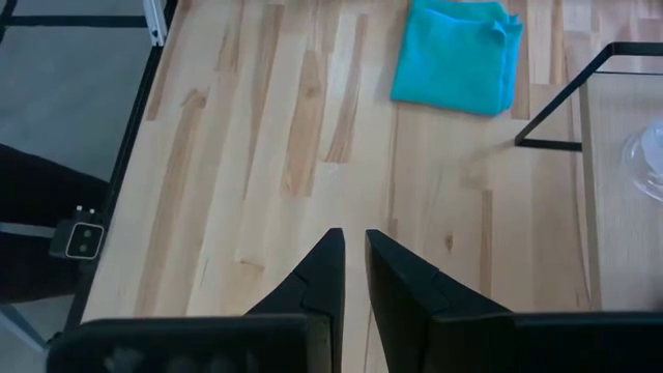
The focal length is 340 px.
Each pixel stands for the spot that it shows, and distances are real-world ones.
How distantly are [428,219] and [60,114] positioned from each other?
174.9 centimetres

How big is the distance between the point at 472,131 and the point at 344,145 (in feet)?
0.546

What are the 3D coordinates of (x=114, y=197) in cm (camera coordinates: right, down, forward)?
(-30.0, 1.7, 46.6)

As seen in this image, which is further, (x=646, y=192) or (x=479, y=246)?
(x=479, y=246)

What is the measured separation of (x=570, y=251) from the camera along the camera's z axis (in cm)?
37.8

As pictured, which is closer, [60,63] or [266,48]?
[266,48]

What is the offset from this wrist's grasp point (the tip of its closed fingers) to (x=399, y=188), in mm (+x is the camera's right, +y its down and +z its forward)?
(77, -15, 313)

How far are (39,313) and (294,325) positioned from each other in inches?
67.58

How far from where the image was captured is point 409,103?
453mm

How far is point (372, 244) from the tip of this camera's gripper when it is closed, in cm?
1.3

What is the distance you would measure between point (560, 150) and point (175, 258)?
0.504 m

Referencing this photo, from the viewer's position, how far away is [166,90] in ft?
1.668

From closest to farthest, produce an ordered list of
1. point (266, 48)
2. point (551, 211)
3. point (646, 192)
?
point (646, 192), point (551, 211), point (266, 48)

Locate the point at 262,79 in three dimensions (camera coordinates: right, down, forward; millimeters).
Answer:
(-98, -156, 493)

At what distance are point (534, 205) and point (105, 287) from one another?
1.795 feet

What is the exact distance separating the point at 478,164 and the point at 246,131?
12.27 inches

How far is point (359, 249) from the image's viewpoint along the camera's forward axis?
40.8cm

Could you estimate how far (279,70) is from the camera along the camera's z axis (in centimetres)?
49.3

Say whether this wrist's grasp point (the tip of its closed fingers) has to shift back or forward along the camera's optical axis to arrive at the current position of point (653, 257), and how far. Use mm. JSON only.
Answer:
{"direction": "forward", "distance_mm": 126}

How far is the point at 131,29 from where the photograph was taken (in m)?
1.594

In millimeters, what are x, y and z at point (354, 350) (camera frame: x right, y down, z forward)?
(29, 186, 377)

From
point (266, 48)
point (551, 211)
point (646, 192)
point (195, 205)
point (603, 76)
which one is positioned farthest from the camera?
point (266, 48)

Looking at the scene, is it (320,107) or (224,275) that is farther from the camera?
(320,107)

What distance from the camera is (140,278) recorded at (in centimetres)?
43.1

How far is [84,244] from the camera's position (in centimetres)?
42.0

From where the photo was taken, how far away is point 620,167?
25.5 cm

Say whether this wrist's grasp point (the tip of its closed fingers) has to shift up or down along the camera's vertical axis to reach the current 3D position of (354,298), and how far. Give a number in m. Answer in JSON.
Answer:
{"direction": "down", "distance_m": 0.114}
